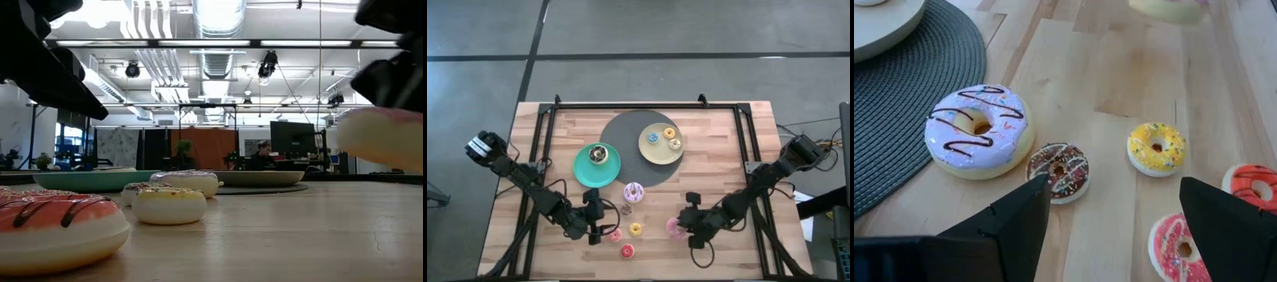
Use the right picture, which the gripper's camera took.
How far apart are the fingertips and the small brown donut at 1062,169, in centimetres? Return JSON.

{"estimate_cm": 8.6}

